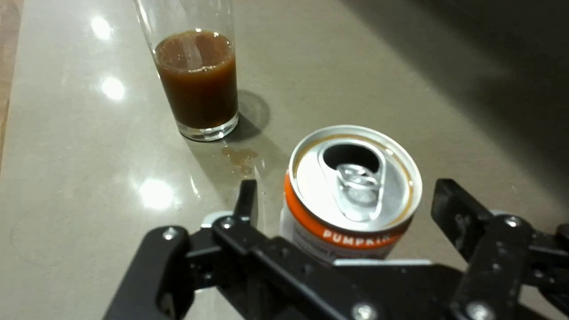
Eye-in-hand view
the surface at [38, 146] depth from viewpoint (cm) ... 30.5
viewer distance to the surface at [436, 90] (cm) ... 38.3
distance camera to the small brown spill at pixel [240, 157] (cm) ... 30.8
the surface at [442, 35] vs the surface at [147, 114] nearer ... surface at [147, 114]
greater camera distance (the surface at [25, 161], the surface at [554, 130]) ... surface at [554, 130]
camera-to-surface at [313, 73] distance (cm) ... 39.5
